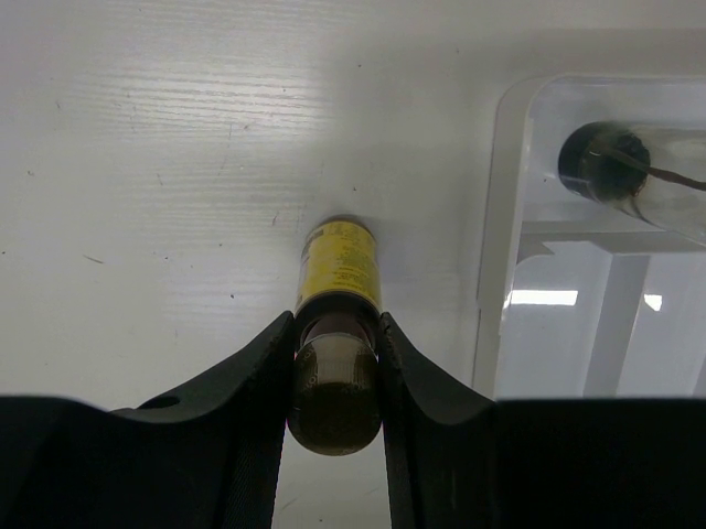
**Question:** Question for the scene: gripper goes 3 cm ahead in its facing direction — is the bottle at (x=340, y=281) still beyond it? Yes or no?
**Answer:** no

